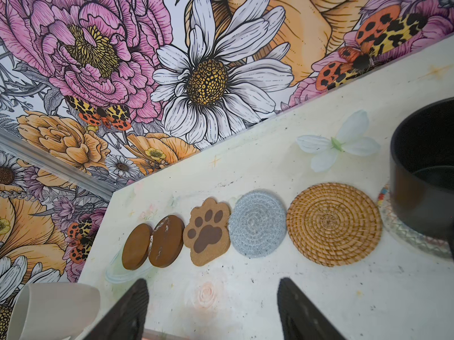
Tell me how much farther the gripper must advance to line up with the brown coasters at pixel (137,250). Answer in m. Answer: 0.291 m
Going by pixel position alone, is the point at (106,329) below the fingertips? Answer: yes
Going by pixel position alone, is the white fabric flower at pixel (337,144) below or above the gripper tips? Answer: above
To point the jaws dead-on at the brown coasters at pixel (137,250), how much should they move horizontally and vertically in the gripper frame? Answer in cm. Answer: left: 18.2 cm, then down: 27.4 cm
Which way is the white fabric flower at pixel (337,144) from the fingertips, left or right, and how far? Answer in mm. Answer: right: 200 mm
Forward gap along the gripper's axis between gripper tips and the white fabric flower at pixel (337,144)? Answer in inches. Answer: 9.0 in
